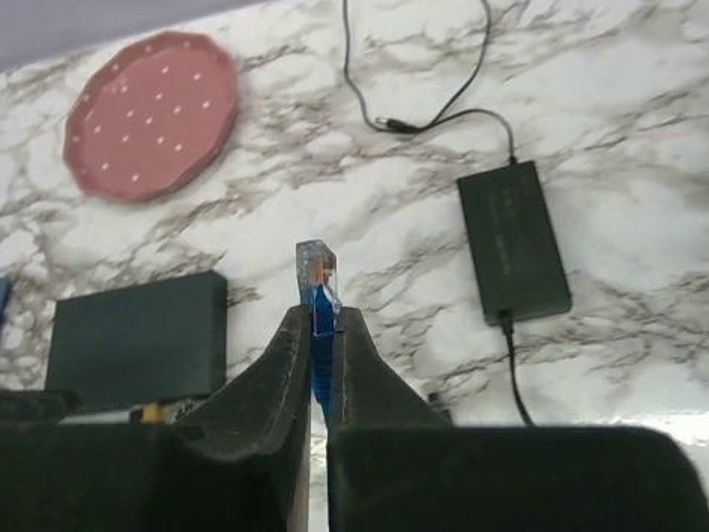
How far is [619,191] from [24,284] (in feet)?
1.768

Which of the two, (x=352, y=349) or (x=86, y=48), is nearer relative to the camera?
(x=352, y=349)

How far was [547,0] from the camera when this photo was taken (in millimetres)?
503

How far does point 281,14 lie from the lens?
1.952ft

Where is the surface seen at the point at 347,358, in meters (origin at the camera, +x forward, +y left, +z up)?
(0.107, 0.001, -0.017)

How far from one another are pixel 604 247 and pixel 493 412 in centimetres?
14.0

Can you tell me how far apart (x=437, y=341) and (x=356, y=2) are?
348mm

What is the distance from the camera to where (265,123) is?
21.60 inches

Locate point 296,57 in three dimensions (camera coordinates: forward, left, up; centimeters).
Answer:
(56.7, 5.6, 20.3)

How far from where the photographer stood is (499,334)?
416 millimetres

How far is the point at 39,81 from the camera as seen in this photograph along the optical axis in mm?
677

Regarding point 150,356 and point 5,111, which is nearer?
point 150,356

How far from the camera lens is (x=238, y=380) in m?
0.098

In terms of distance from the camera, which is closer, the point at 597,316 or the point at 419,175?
the point at 597,316

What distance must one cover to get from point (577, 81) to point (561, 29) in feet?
0.186

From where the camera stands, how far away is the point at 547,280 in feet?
1.253

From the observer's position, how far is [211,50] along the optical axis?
583mm

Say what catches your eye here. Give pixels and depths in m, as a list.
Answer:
- power brick (512, 241): 0.398 m
- blue plug (316, 271): 0.149 m
